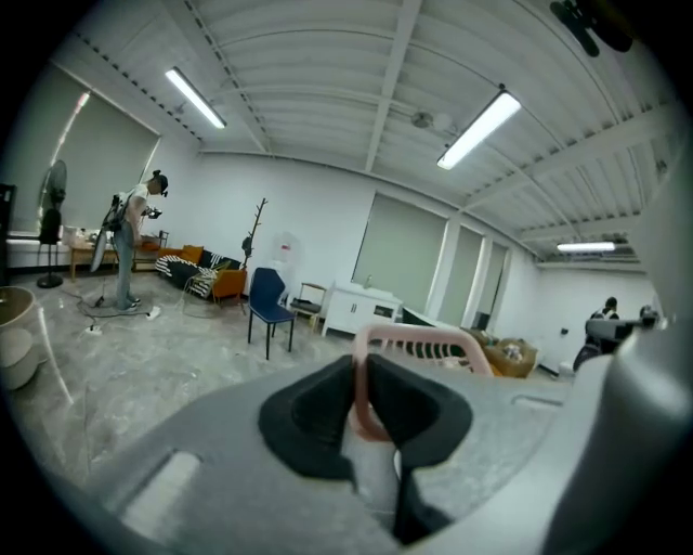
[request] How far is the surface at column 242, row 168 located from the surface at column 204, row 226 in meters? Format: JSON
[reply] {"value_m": 1.34}
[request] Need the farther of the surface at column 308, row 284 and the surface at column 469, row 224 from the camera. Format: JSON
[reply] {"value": "surface at column 469, row 224"}
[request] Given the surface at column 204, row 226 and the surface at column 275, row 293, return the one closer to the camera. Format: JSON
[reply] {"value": "surface at column 275, row 293"}
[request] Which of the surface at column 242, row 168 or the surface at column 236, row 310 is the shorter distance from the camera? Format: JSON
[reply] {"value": "surface at column 236, row 310"}
